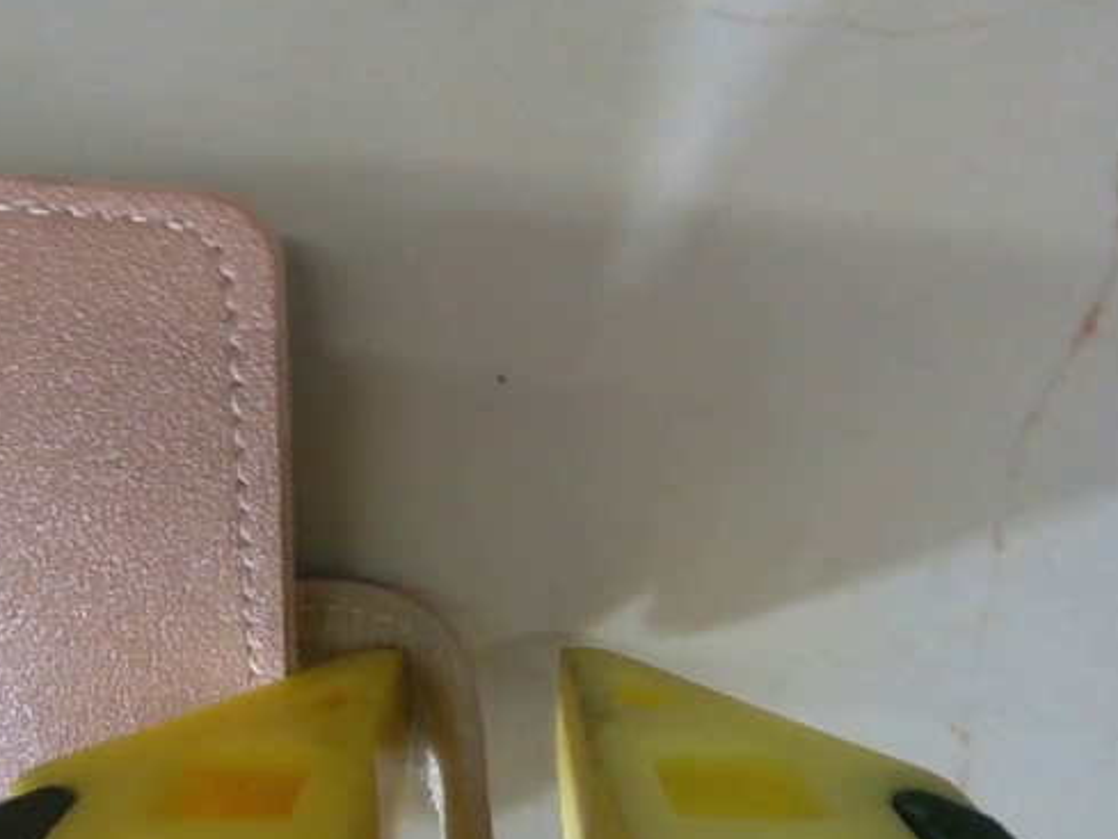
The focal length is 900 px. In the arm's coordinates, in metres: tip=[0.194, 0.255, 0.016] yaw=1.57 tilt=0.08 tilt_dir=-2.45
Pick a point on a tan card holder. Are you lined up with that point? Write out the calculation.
Tan card holder: at (14, 529)
Going straight down, the gripper lands at: (484, 696)
Offset right in the image ≈ -0.042 m
Offset up in the image ≈ 0.023 m
Image right, in the arm's axes = (cos(yaw), sin(yaw)) = (cos(1.57), sin(1.57)) = (0.001, 1.000)
Image up, in the arm's axes = (-sin(yaw), cos(yaw)) = (-1.000, 0.001)
Move = offset right × image right + offset up × image up = -0.042 × (0.001, 1.000) + 0.023 × (-1.000, 0.001) = (-0.023, -0.042) m
Target = tip + move = (0.194, 0.255) + (-0.023, -0.042) = (0.171, 0.213) m
Distance to move = √((-0.023)² + (-0.042)²) = 0.048 m
Lined up (within 0.02 m)? 0.048 ≥ 0.02, so no
